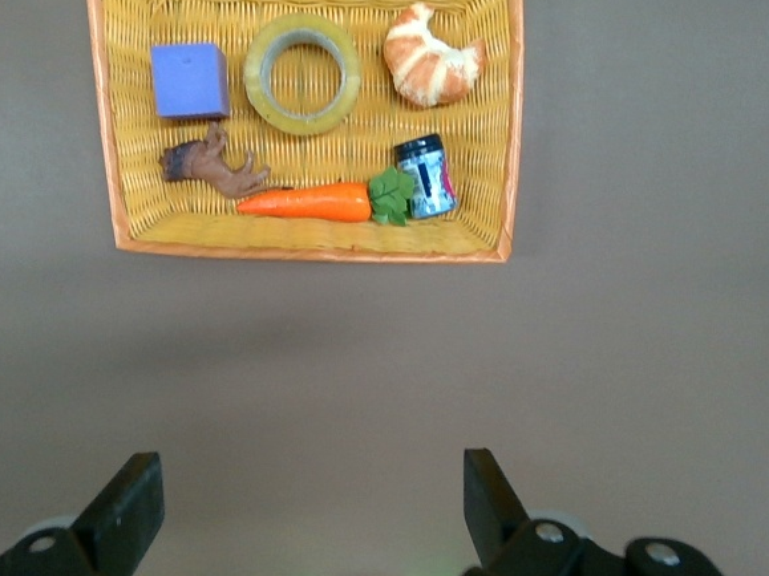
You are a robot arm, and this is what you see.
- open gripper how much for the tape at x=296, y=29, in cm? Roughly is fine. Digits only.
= 11
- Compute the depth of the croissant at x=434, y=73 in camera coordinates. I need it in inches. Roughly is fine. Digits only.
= 19
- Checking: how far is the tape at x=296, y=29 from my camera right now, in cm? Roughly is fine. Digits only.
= 48
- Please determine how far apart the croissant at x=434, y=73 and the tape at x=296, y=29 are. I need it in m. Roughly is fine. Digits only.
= 0.14
